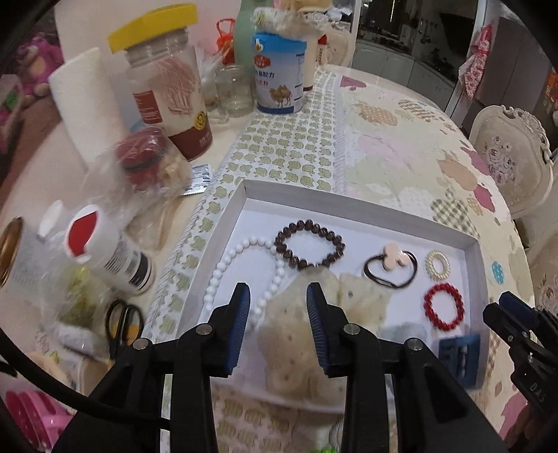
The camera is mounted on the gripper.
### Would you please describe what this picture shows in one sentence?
A shallow open tray holding several bands and loops sits on a patterned tablecloth, with jars and other containers to the left and dark gripper fingers in front.

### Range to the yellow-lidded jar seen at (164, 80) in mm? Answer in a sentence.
The z-distance from the camera to the yellow-lidded jar seen at (164, 80) is 195 mm.

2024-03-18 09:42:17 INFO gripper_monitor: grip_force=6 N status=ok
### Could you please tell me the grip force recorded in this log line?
6 N

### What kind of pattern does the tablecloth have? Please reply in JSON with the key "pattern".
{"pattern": "floral"}

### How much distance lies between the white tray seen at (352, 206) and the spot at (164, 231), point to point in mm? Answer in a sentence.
The distance from the white tray seen at (352, 206) to the spot at (164, 231) is 234 mm.

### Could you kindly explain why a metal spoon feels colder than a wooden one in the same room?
Metal conducts heat away from your hand faster than wood does.

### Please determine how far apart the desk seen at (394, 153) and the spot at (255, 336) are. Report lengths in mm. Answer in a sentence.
The 3D distance between the desk seen at (394, 153) and the spot at (255, 336) comes to 370 mm.

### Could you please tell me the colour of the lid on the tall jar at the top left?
Yellow

